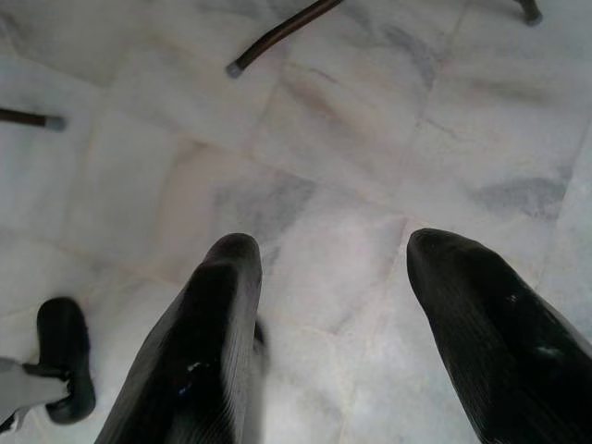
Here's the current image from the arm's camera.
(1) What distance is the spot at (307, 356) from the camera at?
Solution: around 0.642 m
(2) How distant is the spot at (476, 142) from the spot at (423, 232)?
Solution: around 0.695 m
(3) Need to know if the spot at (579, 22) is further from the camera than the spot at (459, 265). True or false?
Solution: true
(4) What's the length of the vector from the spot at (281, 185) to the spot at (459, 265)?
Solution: around 0.602 m
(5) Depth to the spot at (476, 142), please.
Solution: around 0.702 m
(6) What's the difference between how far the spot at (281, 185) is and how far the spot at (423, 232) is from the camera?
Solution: around 0.571 m
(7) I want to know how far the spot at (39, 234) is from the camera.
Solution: around 0.624 m
